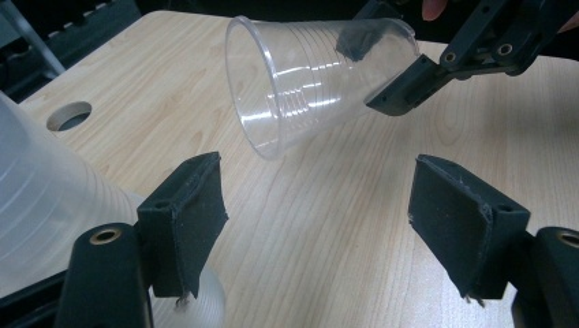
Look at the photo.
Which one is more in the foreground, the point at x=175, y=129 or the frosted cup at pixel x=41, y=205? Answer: frosted cup at pixel x=41, y=205
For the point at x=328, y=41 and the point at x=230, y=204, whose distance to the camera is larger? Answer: point at x=230, y=204
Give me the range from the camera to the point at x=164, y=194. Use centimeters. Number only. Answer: 7.3
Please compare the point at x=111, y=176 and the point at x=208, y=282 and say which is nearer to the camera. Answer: point at x=208, y=282
